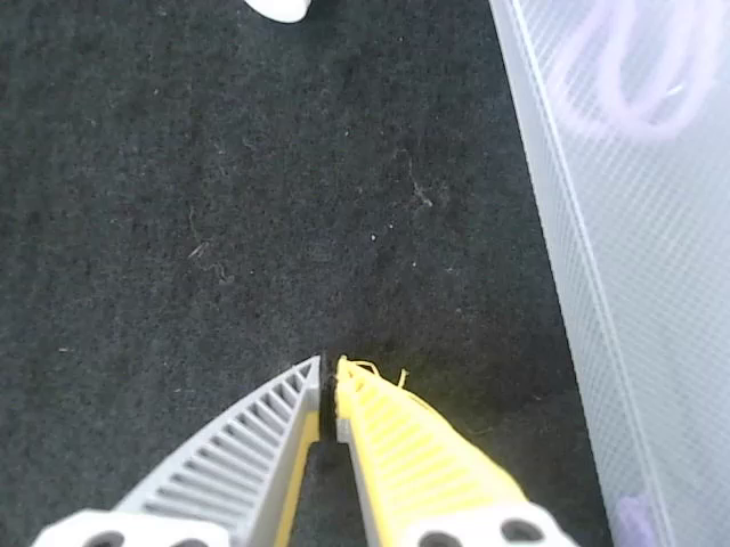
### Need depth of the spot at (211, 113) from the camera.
The depth is 157mm.

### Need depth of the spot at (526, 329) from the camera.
The depth is 143mm.

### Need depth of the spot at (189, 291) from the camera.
The depth is 150mm.

